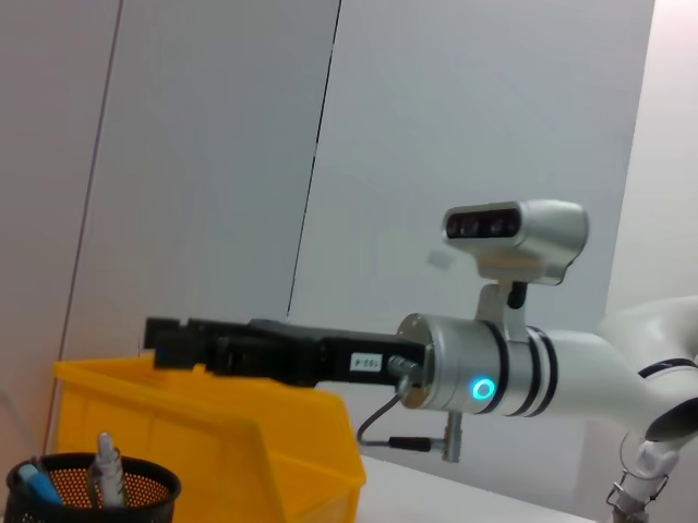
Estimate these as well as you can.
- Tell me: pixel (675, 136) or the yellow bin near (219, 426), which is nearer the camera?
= yellow bin near (219, 426)
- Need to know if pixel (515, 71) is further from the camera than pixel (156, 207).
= yes
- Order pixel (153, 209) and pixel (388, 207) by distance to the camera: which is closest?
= pixel (153, 209)
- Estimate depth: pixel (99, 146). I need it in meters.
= 0.543
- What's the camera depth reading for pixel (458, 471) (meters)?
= 0.819
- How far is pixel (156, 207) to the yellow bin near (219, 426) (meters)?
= 0.250
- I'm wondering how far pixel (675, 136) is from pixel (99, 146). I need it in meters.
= 2.081
